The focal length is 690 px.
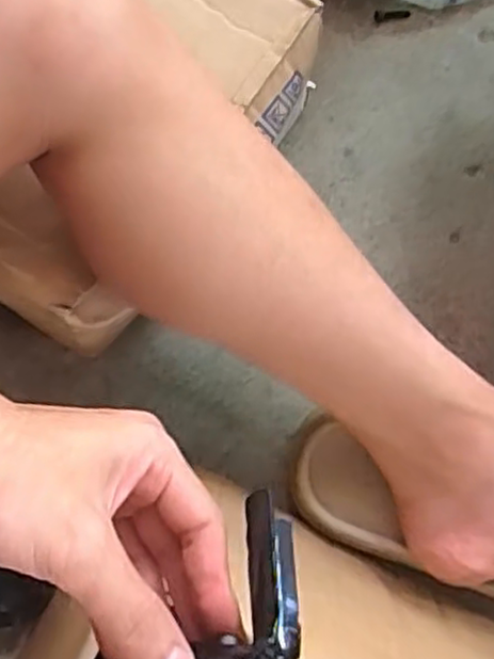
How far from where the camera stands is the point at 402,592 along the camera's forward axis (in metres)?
0.49

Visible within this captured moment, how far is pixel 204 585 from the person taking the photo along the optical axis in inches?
11.74

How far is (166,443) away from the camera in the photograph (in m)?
0.30

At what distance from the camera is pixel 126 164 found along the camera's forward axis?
13.12 inches

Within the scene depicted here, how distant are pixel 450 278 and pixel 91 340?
283mm

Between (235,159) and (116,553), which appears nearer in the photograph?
(116,553)

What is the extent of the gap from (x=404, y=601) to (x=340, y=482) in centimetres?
7.3

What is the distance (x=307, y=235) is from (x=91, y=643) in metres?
0.23

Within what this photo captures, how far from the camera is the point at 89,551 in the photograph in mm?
257

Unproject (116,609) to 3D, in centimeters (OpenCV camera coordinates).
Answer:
(-4.6, 9.0, 26.0)

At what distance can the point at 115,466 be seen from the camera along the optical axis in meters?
0.29

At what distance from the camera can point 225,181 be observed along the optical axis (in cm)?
35.9

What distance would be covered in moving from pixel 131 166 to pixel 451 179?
327 mm

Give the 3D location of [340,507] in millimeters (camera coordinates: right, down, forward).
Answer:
(58, 108, 501)

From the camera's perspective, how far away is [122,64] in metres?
0.32

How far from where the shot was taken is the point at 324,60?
56.0cm

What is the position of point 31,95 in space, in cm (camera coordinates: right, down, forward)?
(-10.3, -11.1, 30.8)

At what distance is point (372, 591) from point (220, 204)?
26.3cm

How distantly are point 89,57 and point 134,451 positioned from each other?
180 mm
